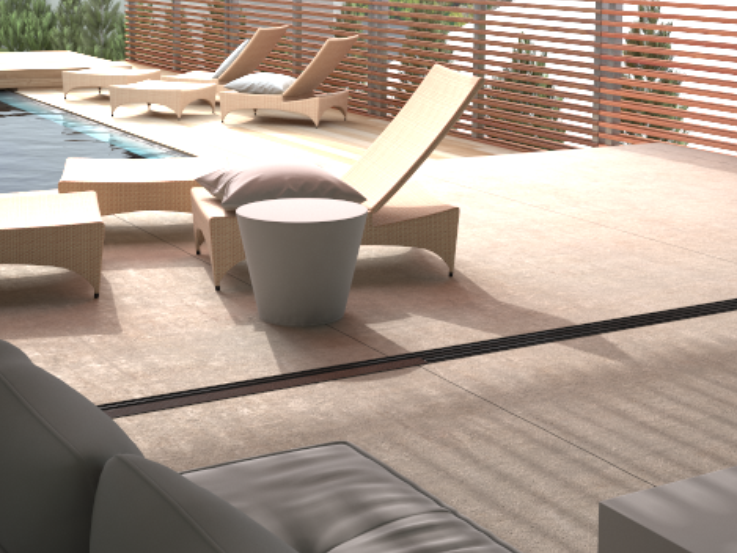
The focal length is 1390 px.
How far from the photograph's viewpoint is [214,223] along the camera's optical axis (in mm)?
5519

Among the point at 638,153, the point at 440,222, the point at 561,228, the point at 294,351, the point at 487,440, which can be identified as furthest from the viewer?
the point at 638,153

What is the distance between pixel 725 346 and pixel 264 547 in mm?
3813

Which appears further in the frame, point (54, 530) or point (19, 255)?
point (19, 255)

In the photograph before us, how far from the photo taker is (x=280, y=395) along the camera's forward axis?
426cm

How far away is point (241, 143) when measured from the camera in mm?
11783

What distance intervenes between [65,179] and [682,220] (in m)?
3.00

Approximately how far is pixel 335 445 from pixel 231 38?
1433 centimetres

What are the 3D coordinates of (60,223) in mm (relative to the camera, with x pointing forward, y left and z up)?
(5437, 1156, 209)

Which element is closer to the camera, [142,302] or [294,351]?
[294,351]

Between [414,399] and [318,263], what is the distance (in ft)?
3.06

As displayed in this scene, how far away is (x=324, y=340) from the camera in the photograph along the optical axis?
16.1ft

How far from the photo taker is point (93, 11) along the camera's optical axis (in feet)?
77.3

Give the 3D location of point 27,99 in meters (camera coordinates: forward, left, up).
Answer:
(14.98, 3.57, 1.88)

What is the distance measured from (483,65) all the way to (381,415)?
26.9ft

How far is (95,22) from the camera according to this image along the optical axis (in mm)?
23486

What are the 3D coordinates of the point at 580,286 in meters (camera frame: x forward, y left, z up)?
(5.63, -0.86, -0.04)

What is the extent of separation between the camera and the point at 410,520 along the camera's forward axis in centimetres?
232

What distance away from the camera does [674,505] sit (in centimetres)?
276

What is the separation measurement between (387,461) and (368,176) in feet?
8.21

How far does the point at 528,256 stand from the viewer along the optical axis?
6166 mm

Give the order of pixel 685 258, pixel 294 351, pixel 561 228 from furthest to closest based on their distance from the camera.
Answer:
pixel 561 228, pixel 685 258, pixel 294 351

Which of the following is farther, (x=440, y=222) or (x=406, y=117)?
(x=406, y=117)
